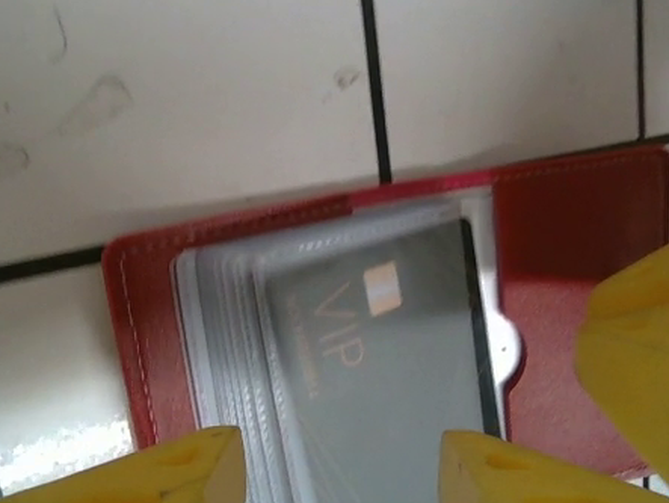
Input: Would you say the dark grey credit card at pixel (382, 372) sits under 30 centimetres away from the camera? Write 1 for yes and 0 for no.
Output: 1
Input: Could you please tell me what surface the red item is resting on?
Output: White tiles with dark grout lines
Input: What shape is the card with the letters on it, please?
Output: It is a flat rectangle.
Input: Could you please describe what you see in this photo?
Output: An open red card holder with stitched edges lies on white tiles with dark lines between them. It has a stack of clear plastic sleeves, and the top one holds a dark card with "VIP" printed on it. Yellow gripper fingers reach in from the bottom and right edges of the photo.
